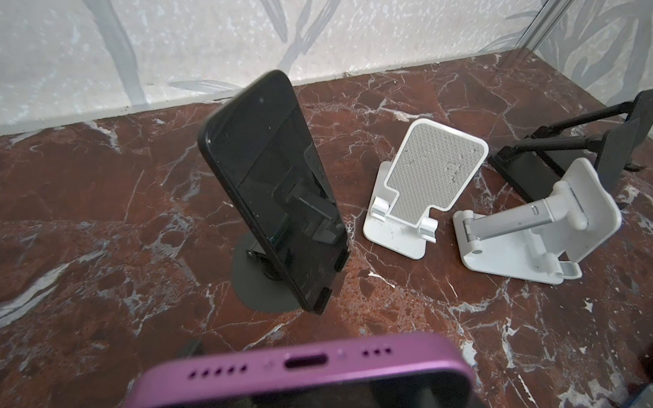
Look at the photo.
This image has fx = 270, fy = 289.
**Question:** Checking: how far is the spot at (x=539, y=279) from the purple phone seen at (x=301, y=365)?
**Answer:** Around 329 mm

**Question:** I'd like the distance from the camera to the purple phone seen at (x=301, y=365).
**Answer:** Around 53 mm

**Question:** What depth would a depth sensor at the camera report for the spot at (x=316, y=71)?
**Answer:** Around 443 mm

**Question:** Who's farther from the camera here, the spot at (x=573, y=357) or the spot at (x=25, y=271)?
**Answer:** The spot at (x=573, y=357)

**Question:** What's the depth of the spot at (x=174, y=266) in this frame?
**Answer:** Around 230 mm

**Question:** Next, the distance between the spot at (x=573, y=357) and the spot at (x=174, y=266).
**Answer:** Around 370 mm

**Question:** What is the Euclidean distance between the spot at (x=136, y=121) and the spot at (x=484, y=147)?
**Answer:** Around 363 mm

